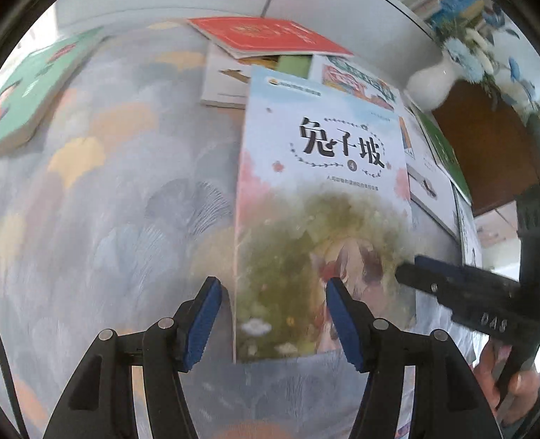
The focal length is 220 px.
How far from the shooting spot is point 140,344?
0.06 meters

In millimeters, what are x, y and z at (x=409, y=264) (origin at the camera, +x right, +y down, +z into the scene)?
(105, 33, 137)

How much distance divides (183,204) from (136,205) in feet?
0.10

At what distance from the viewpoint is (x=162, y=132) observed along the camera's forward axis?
0.14 metres

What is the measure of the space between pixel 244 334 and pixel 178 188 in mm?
97

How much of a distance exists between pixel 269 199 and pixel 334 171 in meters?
0.06

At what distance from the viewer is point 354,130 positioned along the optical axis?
7.18 inches

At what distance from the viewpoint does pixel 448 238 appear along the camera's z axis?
0.23m

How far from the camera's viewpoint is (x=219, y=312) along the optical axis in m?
0.12

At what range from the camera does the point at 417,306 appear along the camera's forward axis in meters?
0.17

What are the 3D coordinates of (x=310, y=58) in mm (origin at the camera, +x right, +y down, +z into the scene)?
(52, -210, 222)

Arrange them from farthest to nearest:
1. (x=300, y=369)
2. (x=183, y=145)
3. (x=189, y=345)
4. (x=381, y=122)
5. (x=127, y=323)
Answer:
(x=381, y=122) > (x=183, y=145) > (x=300, y=369) > (x=127, y=323) > (x=189, y=345)

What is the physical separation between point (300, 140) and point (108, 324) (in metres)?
0.18

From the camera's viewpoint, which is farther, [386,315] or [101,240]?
[386,315]

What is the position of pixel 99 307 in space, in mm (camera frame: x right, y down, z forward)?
(-98, 50, 88)

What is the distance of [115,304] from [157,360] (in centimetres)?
6.5

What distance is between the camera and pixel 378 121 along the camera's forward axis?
0.20 m

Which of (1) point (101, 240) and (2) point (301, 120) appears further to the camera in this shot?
(2) point (301, 120)

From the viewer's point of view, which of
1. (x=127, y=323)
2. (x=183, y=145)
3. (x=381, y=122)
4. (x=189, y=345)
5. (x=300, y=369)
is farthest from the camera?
(x=381, y=122)

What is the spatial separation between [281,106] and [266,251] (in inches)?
4.69

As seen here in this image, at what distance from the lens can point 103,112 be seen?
12.2 cm

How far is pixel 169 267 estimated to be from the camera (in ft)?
0.37

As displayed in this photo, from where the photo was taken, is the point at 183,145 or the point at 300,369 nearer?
the point at 300,369
